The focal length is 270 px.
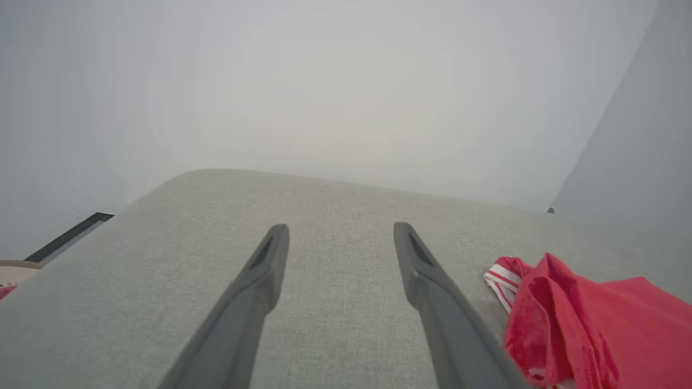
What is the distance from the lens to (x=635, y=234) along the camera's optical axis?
418 mm

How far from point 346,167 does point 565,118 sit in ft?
1.73

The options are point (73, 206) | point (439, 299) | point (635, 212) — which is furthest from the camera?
point (73, 206)

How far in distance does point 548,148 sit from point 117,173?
1.19m

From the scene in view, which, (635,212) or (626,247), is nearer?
(626,247)

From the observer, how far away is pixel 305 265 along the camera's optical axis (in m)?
0.28

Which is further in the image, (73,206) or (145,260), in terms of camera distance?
(73,206)

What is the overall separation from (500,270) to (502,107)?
1.569 ft

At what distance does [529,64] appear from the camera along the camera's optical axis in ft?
1.83

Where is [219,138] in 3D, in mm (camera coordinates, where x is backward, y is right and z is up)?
(-696, -331, 128)

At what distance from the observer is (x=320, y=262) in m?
0.28

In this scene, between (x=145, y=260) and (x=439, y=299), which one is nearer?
(x=439, y=299)

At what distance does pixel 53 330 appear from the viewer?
19.9 cm

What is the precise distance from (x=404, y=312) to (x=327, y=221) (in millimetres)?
150

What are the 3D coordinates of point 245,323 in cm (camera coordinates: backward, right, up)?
(-6.7, -2.6, -3.5)

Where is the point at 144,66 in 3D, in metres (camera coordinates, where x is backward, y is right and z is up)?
(-0.624, -0.484, 0.290)

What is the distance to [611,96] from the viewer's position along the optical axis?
575 mm

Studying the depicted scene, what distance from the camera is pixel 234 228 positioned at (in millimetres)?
321

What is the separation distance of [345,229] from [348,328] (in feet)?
0.43

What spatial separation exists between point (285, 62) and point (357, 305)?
0.55 metres

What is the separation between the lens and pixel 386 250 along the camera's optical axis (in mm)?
306

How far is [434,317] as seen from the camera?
68mm

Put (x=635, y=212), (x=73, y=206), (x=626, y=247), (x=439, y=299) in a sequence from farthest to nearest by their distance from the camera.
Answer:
1. (x=73, y=206)
2. (x=635, y=212)
3. (x=626, y=247)
4. (x=439, y=299)
